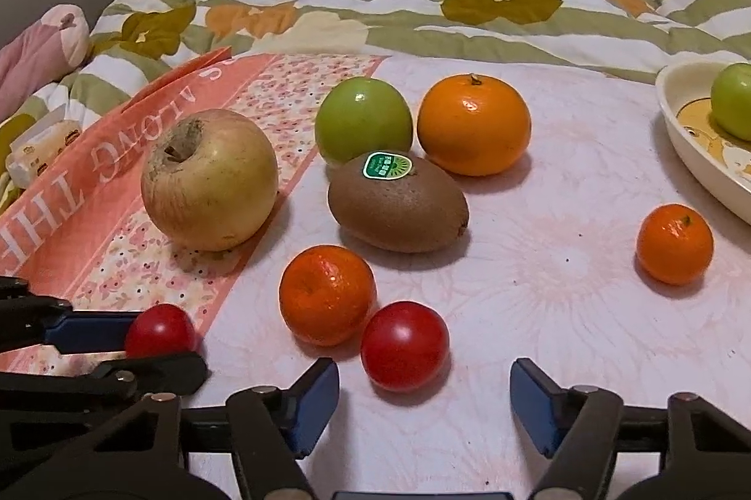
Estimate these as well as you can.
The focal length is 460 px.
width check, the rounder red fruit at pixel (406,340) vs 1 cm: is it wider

Yes.

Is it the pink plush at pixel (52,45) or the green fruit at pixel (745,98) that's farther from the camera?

The pink plush.

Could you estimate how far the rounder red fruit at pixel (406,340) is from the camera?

15.8 cm.

